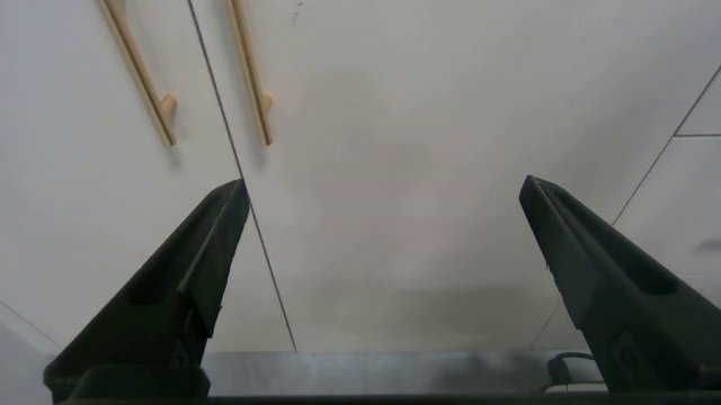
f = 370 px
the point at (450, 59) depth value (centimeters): 27.0
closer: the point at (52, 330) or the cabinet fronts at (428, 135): cabinet fronts at (428, 135)
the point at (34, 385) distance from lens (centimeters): 62.7
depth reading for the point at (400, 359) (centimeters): 77.1
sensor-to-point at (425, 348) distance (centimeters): 65.4
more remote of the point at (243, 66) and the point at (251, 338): point at (251, 338)
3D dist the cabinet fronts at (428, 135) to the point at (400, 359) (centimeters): 59.5
